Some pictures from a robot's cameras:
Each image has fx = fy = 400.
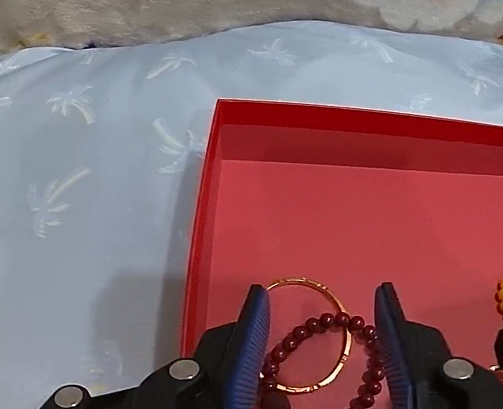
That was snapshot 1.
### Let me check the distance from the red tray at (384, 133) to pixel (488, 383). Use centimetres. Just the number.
19.2

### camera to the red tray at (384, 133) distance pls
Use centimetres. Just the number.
23.3

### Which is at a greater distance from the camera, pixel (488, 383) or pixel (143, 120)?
pixel (143, 120)

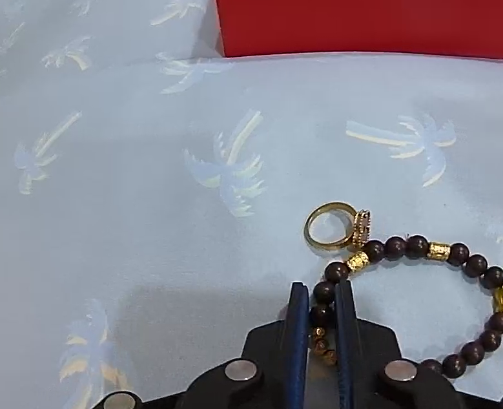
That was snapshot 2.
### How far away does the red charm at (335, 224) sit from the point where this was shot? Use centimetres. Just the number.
14.4

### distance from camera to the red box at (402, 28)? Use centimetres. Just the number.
19.2

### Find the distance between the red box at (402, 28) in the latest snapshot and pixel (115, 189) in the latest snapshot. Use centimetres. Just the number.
16.9

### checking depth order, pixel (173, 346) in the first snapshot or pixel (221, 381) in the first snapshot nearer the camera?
pixel (221, 381) in the first snapshot

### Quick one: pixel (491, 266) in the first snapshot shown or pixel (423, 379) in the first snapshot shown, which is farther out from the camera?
pixel (491, 266) in the first snapshot shown

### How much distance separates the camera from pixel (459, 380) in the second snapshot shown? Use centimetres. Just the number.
10.4

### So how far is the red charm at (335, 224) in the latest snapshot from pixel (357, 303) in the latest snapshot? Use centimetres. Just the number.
3.2

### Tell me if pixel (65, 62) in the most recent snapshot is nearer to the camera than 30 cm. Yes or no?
yes

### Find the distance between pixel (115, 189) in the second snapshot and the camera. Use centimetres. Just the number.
16.7

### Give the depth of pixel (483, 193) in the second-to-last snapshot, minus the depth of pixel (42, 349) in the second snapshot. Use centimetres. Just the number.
11.9

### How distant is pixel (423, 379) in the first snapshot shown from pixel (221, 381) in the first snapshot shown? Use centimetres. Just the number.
4.3

